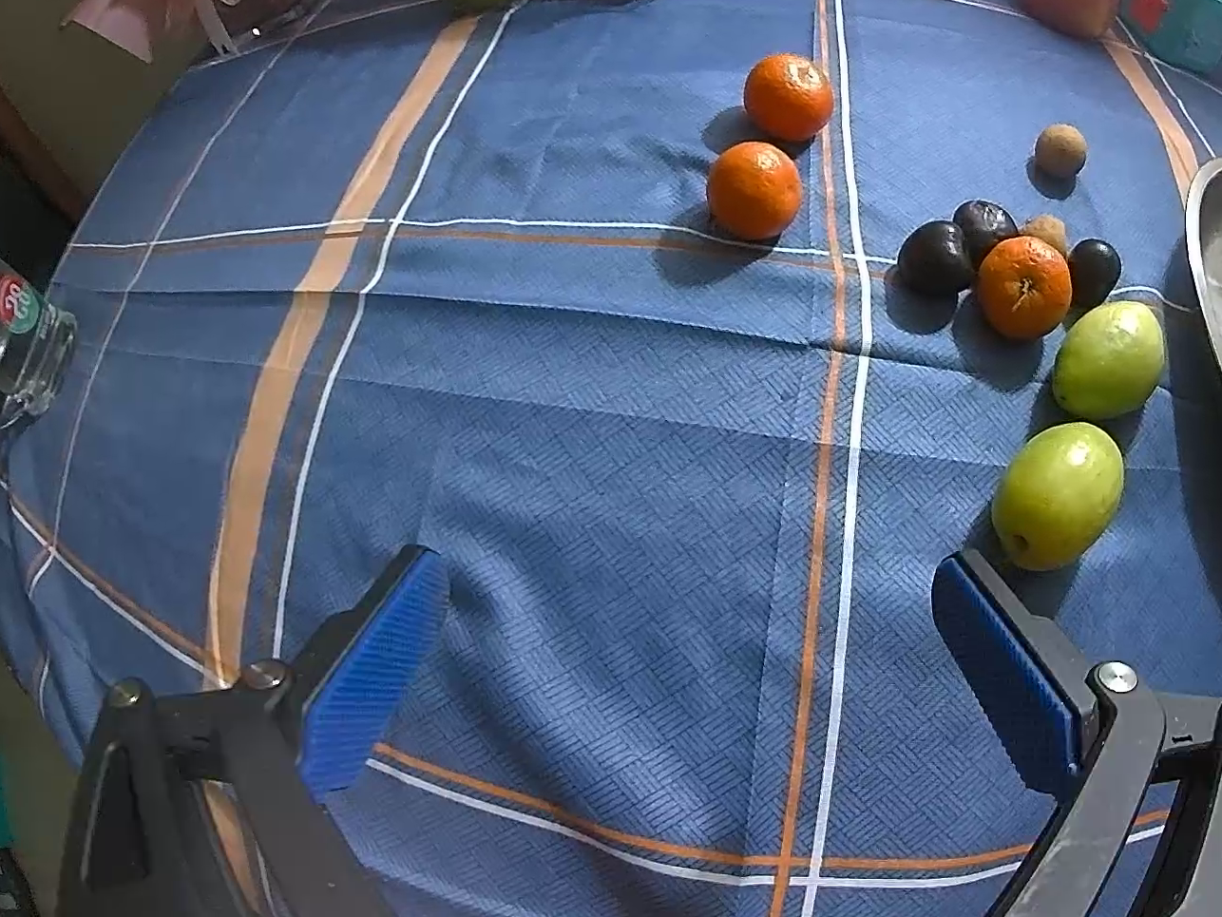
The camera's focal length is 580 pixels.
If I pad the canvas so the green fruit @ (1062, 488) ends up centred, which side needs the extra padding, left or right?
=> right
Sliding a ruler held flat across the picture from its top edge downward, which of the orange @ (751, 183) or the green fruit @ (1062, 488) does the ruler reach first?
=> the orange
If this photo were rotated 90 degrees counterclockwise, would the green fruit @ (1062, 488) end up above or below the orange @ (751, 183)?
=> above
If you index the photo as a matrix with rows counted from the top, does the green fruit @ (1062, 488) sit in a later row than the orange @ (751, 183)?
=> yes
